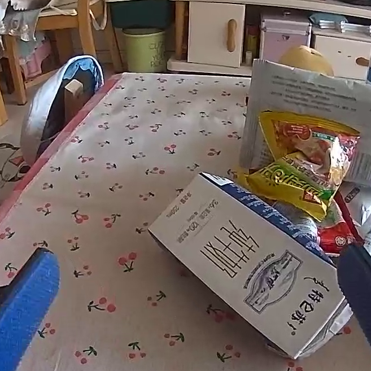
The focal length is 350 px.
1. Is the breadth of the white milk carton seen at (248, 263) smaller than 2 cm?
No.
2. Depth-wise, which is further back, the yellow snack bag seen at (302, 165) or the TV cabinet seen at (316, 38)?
The TV cabinet.
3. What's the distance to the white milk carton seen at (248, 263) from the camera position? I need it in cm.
Approximately 19.0 cm.
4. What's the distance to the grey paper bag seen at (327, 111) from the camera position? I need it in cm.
Approximately 26.3 cm.
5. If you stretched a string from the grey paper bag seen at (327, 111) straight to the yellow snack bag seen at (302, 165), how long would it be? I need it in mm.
Approximately 55 mm.
